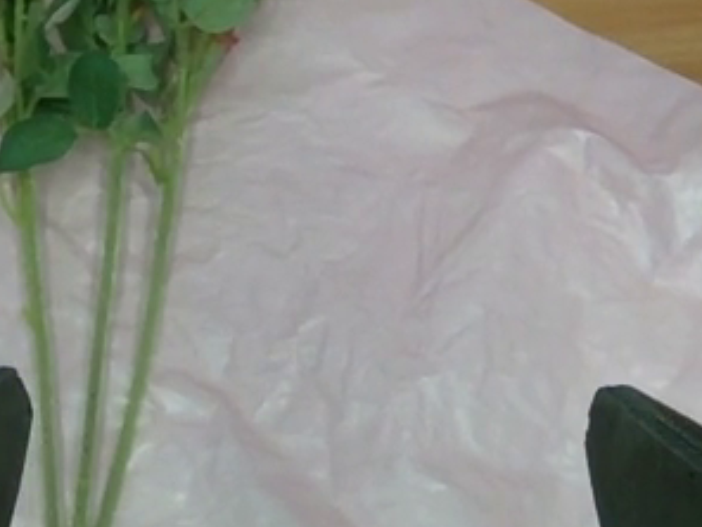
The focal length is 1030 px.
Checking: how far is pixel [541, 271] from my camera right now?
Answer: The depth is 473 mm.
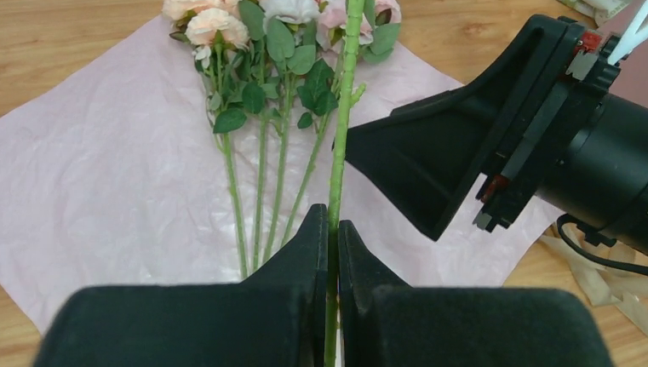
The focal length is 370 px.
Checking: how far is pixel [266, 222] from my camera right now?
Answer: The depth is 415 mm.
